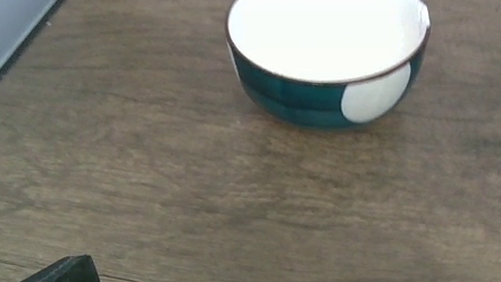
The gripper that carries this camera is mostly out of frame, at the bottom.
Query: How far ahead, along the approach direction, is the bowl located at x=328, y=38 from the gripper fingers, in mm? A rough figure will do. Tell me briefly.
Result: 221 millimeters from the fingertips.
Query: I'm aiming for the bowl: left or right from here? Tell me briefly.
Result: Looks like right.
